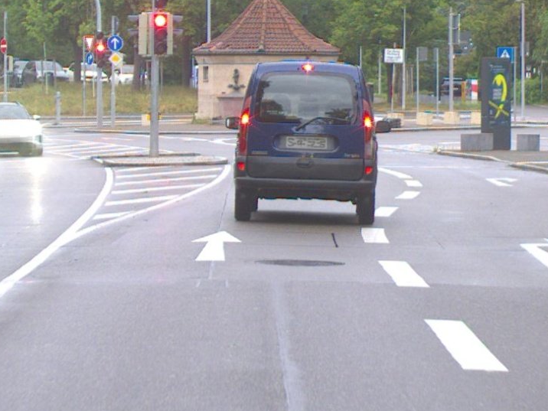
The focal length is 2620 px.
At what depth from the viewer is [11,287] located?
19.0 meters

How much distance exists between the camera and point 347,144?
28.9m

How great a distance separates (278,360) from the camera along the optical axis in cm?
1424

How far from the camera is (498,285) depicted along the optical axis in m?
20.0

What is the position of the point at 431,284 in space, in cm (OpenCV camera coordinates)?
(120, 60, 2004)

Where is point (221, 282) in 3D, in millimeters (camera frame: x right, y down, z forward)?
(-396, 576, 19791)

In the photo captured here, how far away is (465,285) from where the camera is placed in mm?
20000

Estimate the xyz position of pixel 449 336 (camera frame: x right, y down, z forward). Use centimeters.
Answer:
(107, 79, 1596)

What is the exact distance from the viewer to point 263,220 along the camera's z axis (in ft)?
93.4

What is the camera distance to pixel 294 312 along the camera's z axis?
56.6 feet

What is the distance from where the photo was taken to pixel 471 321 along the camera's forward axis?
16.9m

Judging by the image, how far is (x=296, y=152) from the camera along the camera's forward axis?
1145 inches
